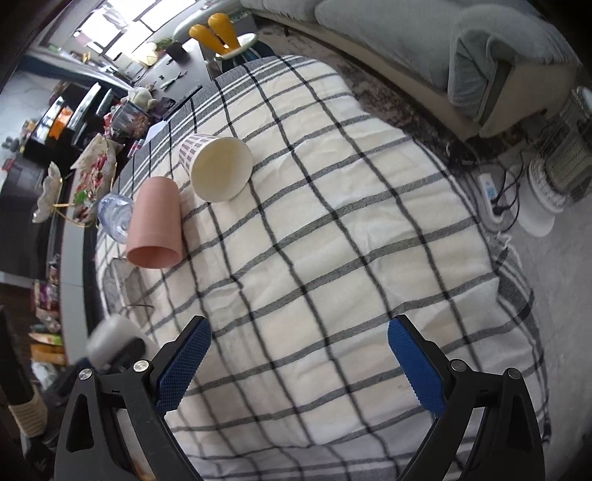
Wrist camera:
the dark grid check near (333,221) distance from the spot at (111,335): 8.7 in
